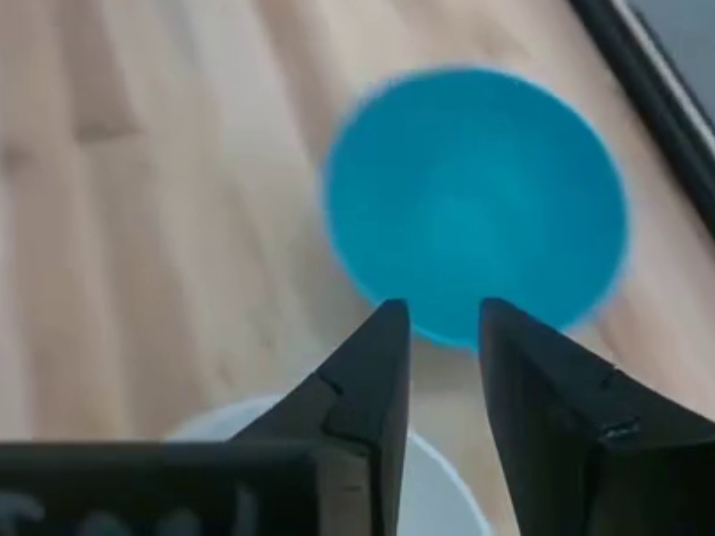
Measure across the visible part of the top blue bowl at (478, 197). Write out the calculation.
Actual size ≈ 14.7 cm
Edge pixels: (330, 236), (618, 171)
Apparent size = √((618 − 330)² + (236 − 171)²) = 295 px
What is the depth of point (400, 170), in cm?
32.0
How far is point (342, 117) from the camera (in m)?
0.371
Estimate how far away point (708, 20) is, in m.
1.680
